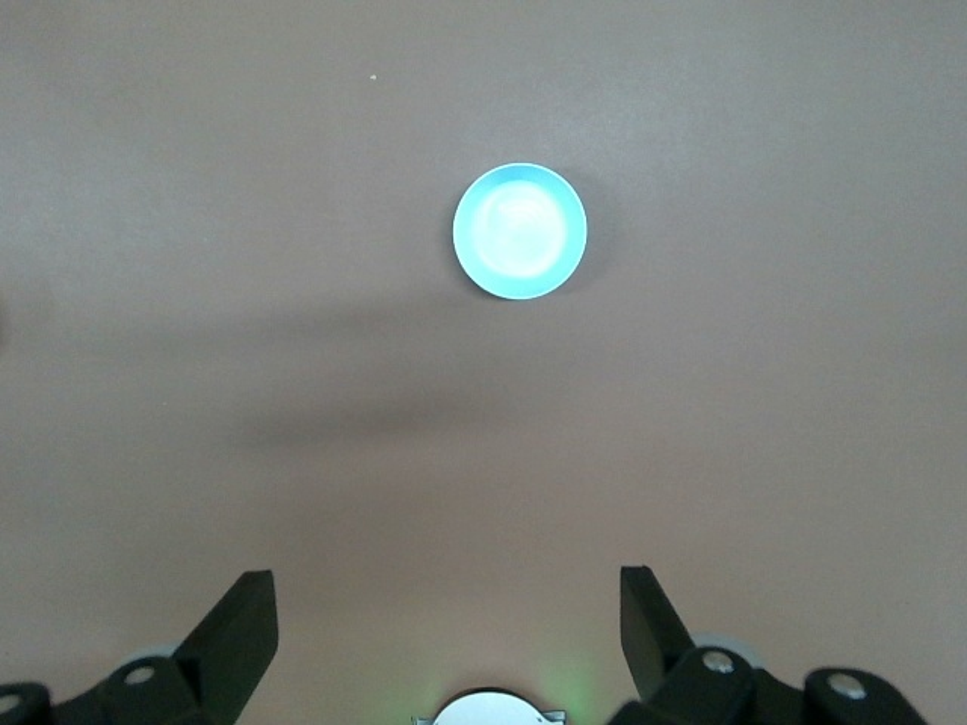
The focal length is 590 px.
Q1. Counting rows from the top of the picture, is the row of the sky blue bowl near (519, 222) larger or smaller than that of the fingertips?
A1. smaller

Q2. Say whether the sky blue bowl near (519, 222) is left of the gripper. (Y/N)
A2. N

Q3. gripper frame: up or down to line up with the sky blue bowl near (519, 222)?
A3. up

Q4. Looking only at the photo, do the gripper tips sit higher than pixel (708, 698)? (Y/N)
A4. Y

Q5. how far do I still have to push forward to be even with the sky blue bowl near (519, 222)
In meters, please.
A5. 0.414

